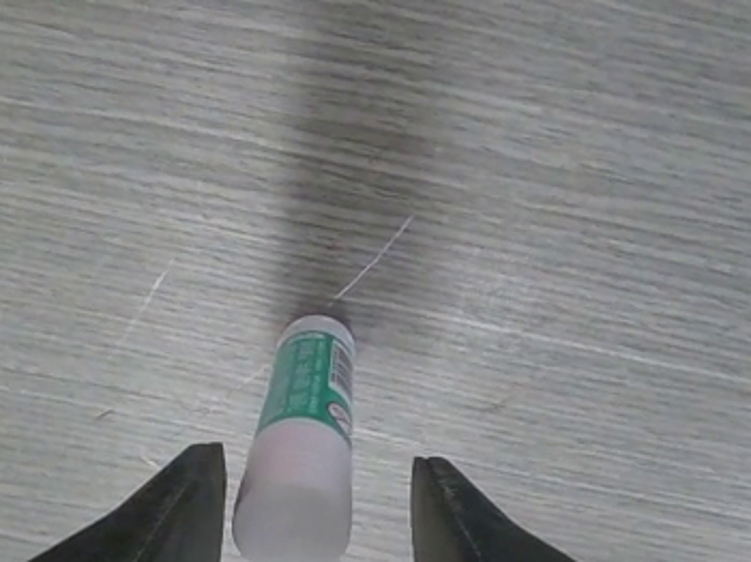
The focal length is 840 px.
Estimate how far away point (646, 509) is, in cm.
22.7
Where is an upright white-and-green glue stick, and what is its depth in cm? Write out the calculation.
Location: (301, 438)
Edge pixels: (253, 440), (353, 450)
Span in the image = √((353 − 253)² + (450 − 440)²) = 100 px
Real span ≈ 1.8 cm
Depth = focal length × real span / span in the image = 840 × 1.8 / 100 = 15.1 cm
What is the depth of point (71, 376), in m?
0.219
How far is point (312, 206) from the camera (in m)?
0.200
